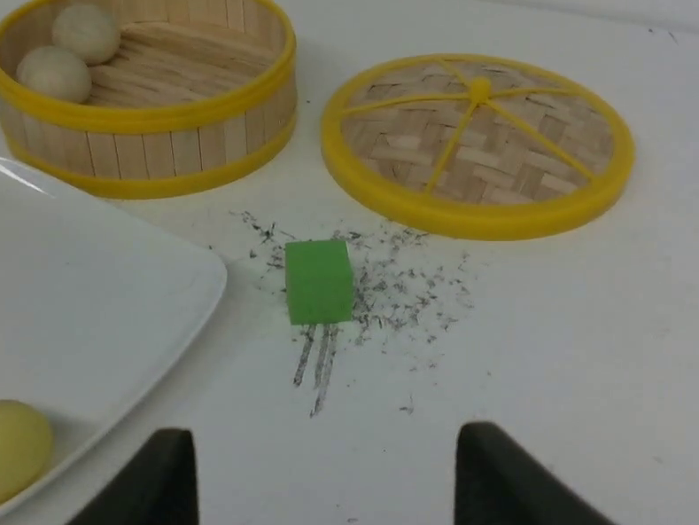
- Distance of the surface at column 348, row 100 from the lens? I need it in inches. Round it.
= 24
- Tell me the distance from the viewpoint to the surface at column 11, row 494. I need it in inches. Round it.
= 13
- Which is the more distant of the surface at column 303, row 211 and the surface at column 590, row 68?
= surface at column 590, row 68
